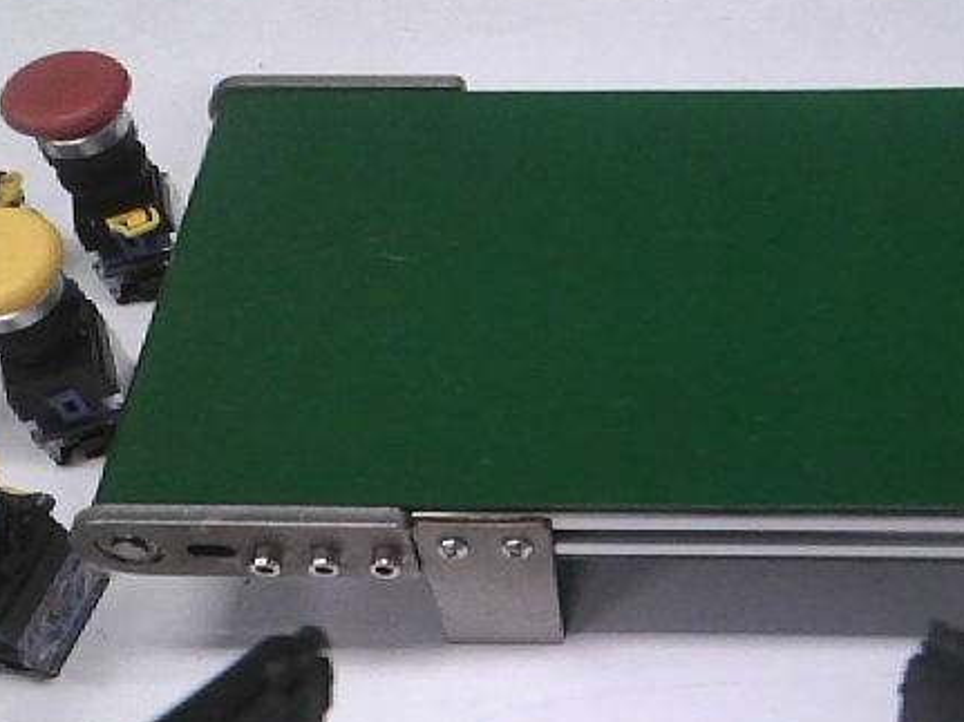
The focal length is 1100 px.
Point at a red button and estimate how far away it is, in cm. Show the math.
Location: (65, 95)
Endpoints: (1, 96), (126, 96)
Apparent size = 126 − 1 = 125 px
Actual size ≈ 3.6 cm
Depth = focal length × actual size ÷ apparent size = 1100 × 3.6 ÷ 125 = 31.7 cm
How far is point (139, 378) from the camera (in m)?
0.286
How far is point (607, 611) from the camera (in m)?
0.330
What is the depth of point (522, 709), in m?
0.313
